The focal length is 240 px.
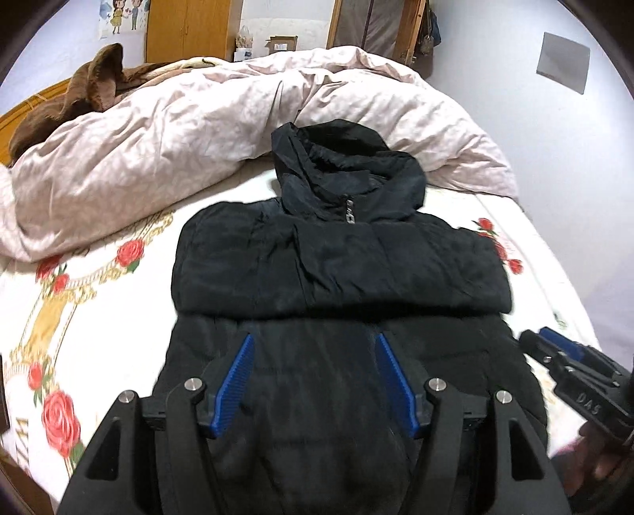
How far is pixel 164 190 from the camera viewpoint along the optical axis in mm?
364

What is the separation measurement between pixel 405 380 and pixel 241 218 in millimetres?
283

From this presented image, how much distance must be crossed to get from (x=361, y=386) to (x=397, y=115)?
0.57 meters

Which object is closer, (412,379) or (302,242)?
(412,379)

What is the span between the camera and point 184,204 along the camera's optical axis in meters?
0.42

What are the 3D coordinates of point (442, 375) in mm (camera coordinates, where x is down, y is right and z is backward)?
(119, 147, -231)

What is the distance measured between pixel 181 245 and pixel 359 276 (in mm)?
230

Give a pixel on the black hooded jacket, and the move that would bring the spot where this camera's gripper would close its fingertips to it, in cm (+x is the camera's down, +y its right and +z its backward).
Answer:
(340, 273), offset (-3.2, 3.1, -14.5)

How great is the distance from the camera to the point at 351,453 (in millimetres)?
175

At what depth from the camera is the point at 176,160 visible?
13.53 inches

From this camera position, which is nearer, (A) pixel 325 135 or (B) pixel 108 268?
(B) pixel 108 268

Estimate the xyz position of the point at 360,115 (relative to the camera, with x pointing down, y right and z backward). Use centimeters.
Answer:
(-34.7, 10.4, -45.6)

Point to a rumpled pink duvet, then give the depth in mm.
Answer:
(158, 139), 311 mm

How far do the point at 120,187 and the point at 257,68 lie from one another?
463 millimetres

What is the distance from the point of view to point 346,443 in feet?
0.59

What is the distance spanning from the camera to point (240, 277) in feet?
0.89

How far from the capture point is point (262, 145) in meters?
0.47

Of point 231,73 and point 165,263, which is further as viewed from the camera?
point 231,73

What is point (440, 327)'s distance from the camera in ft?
0.90
